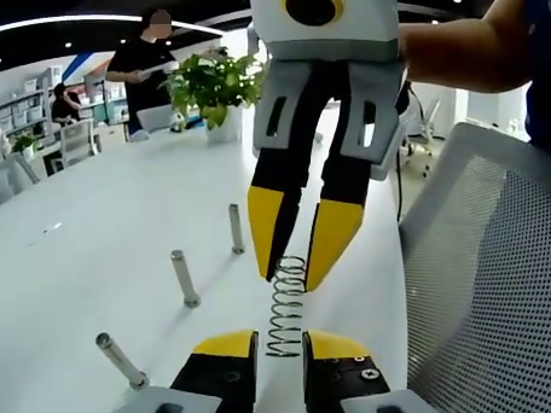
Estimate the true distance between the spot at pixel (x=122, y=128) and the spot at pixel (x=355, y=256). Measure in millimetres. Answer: 3483 millimetres
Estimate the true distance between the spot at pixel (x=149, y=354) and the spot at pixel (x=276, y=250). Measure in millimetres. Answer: 149 millimetres
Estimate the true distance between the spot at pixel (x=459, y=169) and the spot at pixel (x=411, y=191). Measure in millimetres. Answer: 2516 millimetres
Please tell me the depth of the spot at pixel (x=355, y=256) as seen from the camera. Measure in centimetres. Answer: 27.6 centimetres
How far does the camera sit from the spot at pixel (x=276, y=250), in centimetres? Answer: 13.0 centimetres
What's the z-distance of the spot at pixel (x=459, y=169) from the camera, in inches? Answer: 9.4 inches
